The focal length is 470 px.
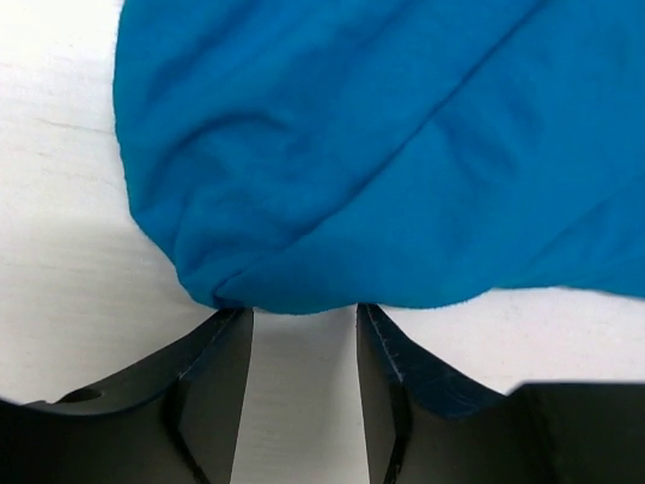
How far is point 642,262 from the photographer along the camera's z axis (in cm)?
16.7

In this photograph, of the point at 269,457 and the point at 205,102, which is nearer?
the point at 205,102

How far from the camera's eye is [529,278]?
162 mm

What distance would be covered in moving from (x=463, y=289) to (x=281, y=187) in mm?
69

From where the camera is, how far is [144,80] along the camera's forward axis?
0.127 m

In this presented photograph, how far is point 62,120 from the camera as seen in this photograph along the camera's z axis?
0.446 ft

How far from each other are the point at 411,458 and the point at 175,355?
0.057 m

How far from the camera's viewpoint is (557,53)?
0.146 m

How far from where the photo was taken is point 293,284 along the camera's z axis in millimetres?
146

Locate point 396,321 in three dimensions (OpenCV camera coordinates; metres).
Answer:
(0.026, 0.028, 0.164)

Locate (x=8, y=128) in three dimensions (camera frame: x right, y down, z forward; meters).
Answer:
(-0.090, -0.032, 0.134)

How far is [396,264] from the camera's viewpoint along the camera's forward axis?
149mm

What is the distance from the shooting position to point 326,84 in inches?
5.50

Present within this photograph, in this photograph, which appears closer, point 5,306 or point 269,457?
point 5,306

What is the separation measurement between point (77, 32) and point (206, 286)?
0.081 metres

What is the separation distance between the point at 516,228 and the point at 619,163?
4.3 cm

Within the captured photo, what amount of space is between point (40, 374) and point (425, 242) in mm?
130

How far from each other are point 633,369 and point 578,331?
3.2 centimetres

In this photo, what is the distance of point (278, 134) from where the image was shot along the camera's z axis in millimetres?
140

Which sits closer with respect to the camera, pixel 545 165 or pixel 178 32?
pixel 178 32

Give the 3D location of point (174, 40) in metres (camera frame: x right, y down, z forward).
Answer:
(-0.040, -0.054, 0.126)
